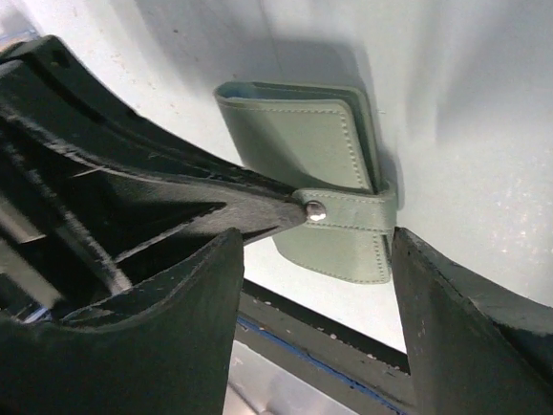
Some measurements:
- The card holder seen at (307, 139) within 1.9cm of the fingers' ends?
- no
